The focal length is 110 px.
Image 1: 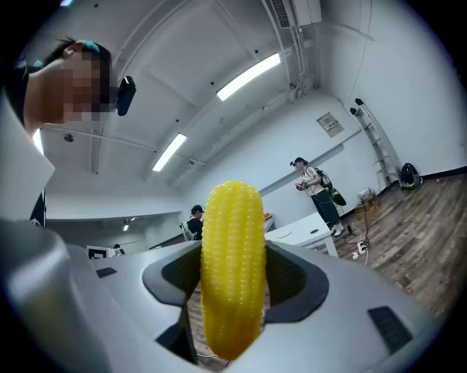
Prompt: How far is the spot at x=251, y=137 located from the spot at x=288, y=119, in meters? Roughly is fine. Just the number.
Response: 1.0

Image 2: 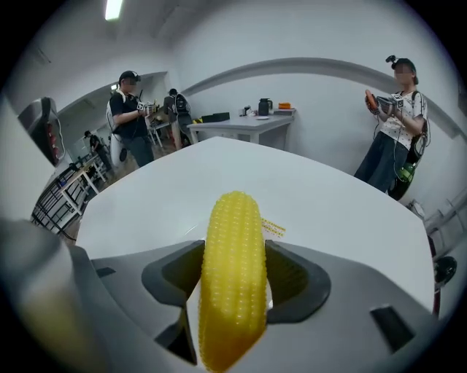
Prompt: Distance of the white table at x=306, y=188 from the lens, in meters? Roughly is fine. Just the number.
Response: 0.2

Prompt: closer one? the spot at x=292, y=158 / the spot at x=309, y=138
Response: spot at x=292, y=158

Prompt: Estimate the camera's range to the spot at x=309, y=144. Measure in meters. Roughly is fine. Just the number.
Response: 1.3

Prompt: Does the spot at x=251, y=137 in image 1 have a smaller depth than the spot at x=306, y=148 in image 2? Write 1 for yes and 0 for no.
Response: 0

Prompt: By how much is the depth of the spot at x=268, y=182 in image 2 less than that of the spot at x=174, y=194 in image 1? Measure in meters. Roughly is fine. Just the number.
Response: 3.5

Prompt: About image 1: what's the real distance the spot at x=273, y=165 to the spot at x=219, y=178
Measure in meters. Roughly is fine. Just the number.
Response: 1.6

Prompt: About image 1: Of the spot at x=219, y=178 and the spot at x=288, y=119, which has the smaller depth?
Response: spot at x=288, y=119

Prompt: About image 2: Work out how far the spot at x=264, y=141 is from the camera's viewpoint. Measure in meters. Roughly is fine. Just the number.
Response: 1.7

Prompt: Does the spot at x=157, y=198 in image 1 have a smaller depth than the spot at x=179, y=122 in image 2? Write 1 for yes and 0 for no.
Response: 0

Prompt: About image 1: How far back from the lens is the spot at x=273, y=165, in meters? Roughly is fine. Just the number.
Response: 2.5

